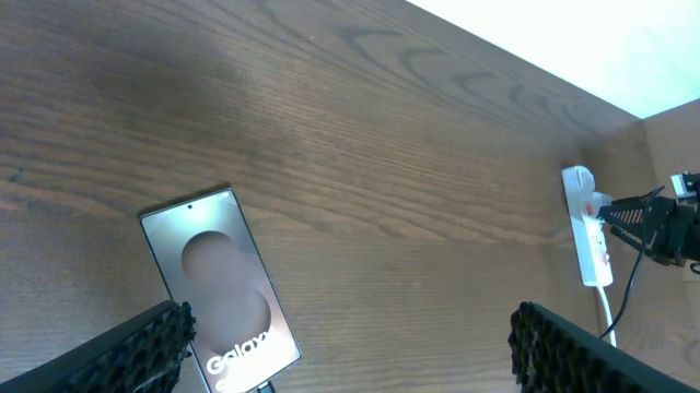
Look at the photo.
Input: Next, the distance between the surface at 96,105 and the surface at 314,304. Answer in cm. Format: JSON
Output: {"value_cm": 24.9}
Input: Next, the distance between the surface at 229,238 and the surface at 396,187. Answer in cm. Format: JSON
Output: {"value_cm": 20.6}
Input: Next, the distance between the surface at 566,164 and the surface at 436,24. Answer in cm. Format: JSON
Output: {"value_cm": 35.2}
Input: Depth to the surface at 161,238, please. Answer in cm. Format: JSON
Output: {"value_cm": 27.5}
